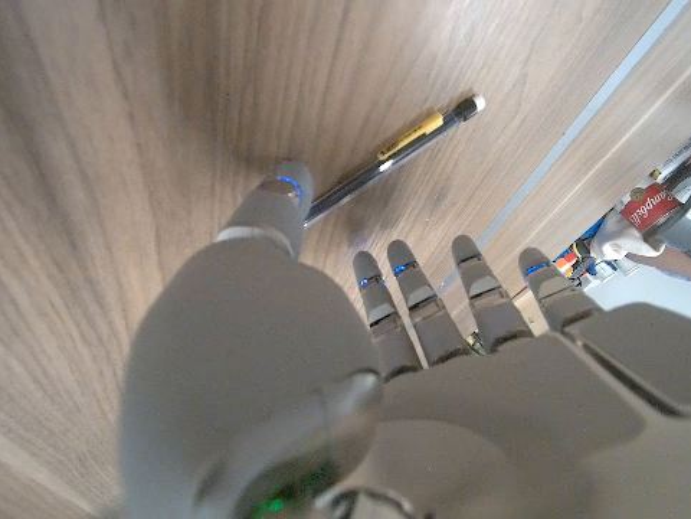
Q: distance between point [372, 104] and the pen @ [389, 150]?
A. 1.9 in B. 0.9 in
B.
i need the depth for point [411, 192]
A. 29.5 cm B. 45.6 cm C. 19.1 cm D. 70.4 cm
C.
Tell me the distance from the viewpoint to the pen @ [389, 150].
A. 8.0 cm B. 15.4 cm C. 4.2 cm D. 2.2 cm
B.
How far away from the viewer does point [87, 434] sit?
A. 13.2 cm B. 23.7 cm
B.
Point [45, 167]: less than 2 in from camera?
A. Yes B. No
B.
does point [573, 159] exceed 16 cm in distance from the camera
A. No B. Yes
B.
